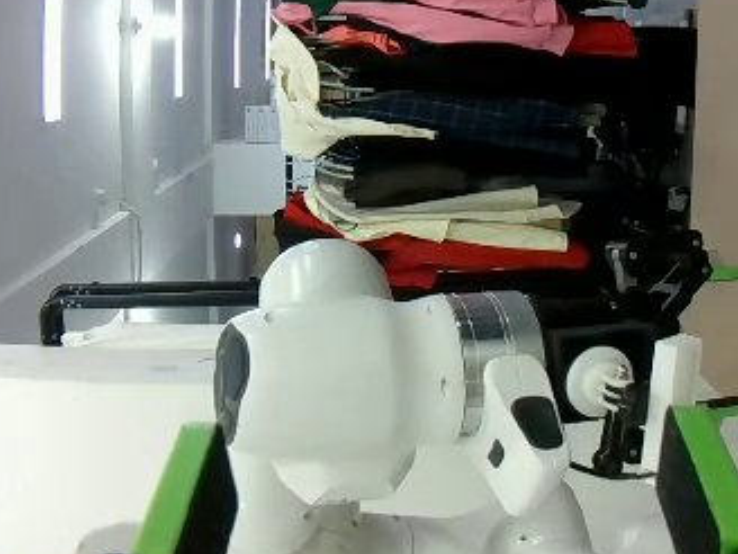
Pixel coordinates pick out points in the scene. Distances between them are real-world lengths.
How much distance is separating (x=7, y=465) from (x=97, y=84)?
2192 millimetres

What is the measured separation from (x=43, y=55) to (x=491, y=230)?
2062 mm

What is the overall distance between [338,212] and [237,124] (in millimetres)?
4466

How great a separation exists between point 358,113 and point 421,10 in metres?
0.29

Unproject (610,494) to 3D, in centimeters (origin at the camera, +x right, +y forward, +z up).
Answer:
(64.7, 211.3, -60.2)

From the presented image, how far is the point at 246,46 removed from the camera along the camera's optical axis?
621.8 centimetres

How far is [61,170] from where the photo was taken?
328.0 cm

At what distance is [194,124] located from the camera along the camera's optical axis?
5.48m

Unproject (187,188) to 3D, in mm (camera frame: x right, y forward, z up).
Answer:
(-1199, 5285, 571)

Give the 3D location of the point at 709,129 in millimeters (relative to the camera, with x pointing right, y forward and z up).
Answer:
(424, 945, 179)

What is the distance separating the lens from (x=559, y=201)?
208.8cm

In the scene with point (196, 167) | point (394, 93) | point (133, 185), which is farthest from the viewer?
point (196, 167)

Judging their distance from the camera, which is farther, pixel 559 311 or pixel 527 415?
pixel 559 311

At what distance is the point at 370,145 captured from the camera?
6.458 ft

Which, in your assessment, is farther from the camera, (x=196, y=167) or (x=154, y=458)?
(x=196, y=167)

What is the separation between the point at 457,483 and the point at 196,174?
3.95 meters

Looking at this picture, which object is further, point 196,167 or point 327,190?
point 196,167

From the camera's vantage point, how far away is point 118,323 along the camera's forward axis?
9.360 ft

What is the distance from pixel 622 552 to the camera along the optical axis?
93.8 centimetres

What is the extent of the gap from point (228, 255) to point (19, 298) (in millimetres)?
3169

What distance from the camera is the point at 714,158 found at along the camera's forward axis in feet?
3.08

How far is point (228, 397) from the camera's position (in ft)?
1.44

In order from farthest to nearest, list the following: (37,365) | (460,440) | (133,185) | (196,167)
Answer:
(196,167) → (133,185) → (37,365) → (460,440)
